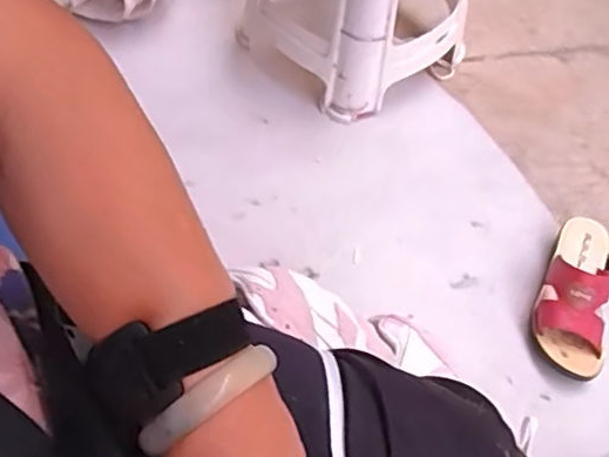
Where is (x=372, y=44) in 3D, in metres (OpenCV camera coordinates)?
(0.095, -0.258, 0.971)

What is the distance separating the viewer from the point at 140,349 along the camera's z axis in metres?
0.268

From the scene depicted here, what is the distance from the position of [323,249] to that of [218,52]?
433mm

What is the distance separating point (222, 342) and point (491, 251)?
2.306ft

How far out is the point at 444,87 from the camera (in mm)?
1112

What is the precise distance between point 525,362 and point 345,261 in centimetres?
25.8

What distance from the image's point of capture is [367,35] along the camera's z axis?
95.6cm

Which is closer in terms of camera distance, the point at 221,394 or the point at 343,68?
the point at 221,394

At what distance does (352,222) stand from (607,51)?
60.8cm

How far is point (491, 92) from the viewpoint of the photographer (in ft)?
3.671

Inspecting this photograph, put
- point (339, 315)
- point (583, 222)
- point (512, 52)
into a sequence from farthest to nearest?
point (512, 52) > point (583, 222) > point (339, 315)

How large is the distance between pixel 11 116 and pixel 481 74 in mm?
997

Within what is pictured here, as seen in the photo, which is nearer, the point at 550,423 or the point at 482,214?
the point at 550,423

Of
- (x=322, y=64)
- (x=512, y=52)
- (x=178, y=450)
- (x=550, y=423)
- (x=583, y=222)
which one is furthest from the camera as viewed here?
(x=512, y=52)

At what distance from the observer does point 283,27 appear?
3.417ft

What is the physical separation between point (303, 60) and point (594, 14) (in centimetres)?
58.6

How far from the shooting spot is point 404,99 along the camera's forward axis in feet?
3.596

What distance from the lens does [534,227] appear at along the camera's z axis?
94.2cm

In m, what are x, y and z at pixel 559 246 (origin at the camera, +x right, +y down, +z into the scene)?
(0.340, 0.024, 0.914)

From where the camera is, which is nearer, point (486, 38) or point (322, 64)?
point (322, 64)

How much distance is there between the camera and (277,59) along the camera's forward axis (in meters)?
1.076

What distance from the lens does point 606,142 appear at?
1066mm

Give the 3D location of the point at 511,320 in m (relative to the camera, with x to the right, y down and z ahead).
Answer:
(0.262, 0.116, 0.862)
